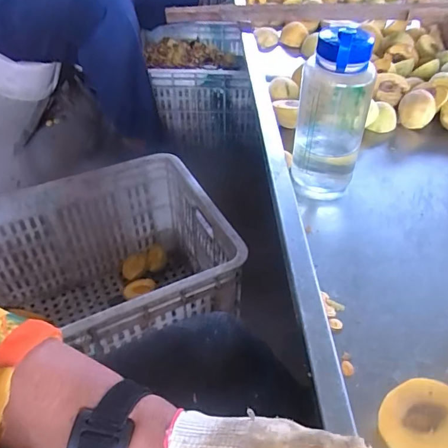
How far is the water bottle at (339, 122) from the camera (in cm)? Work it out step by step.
Endpoints: (346, 25), (321, 200)
Physical size ~ 23.2 cm
Size in the image = sqrt((346 - 321)**2 + (200 - 25)**2) = 177 px
Focal length ~ 440 px
Depth = focal length * physical size / size in the image = 440 * 23.2 / 177 = 57.7 cm
